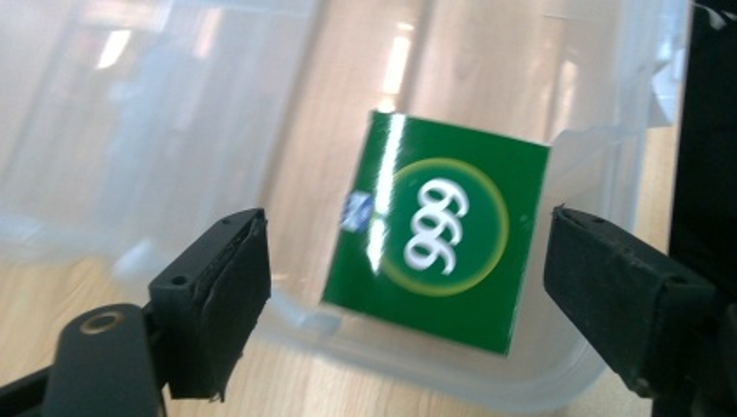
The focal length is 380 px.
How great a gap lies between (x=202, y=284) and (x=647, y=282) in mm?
79

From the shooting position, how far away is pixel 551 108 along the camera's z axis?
23.3 centimetres

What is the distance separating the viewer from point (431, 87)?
0.805 feet

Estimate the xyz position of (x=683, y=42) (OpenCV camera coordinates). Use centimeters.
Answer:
(19.3, -10.2, 23.0)

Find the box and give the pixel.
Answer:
(440,230)

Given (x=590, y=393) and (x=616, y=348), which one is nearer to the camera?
(x=616, y=348)

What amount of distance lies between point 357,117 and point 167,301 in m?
0.201

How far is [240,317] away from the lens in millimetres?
80

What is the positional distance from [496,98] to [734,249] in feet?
0.590

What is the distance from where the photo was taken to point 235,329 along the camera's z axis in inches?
3.04

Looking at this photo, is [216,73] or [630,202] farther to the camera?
[216,73]

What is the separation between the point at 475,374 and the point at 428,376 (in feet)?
0.086

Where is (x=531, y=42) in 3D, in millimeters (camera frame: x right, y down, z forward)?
(105, -108, 242)

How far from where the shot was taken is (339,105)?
0.251m

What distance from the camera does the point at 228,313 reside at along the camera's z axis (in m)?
0.075

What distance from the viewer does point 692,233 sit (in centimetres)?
25.6

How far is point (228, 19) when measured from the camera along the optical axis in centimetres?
27.6

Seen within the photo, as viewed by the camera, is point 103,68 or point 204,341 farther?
point 103,68
